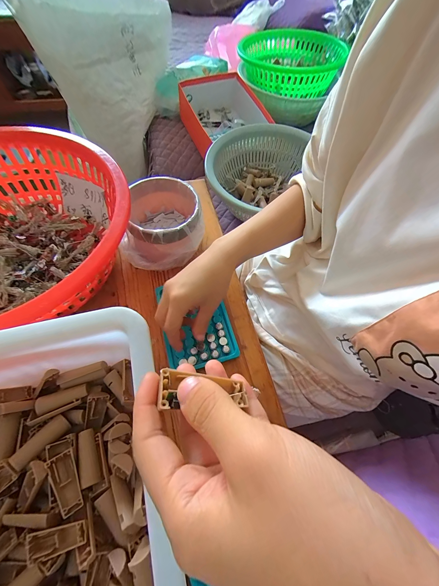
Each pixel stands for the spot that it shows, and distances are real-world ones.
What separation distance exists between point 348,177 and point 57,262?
15.16 inches

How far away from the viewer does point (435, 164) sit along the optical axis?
0.537ft

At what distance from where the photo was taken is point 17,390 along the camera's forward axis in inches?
10.14

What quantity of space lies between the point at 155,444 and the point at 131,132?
0.856 meters

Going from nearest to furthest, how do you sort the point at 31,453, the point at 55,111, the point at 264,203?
1. the point at 31,453
2. the point at 264,203
3. the point at 55,111

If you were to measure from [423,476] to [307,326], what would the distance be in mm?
196

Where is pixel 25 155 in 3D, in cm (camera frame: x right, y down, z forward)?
(-30.1, -21.3, 35.9)

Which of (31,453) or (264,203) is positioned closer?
(31,453)

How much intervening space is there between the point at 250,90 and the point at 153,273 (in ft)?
2.195

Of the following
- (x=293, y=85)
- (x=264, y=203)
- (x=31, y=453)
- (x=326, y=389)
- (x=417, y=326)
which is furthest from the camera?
(x=293, y=85)

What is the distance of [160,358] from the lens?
324 millimetres

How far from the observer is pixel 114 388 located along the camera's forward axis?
0.833 feet

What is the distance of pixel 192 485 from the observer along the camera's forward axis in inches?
3.46

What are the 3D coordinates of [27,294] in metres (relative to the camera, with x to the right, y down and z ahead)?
(-0.250, 0.002, 0.302)

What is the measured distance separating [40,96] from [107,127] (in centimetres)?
100.7

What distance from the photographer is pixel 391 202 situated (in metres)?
0.189

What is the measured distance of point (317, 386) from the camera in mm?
331

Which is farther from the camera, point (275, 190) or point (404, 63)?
point (275, 190)

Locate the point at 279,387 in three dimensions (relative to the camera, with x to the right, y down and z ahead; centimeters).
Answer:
(8.7, 13.8, 33.9)

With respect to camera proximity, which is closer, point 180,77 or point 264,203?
point 264,203

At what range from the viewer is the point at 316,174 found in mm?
288

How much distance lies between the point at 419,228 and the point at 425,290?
0.151ft

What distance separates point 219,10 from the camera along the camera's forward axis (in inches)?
45.84
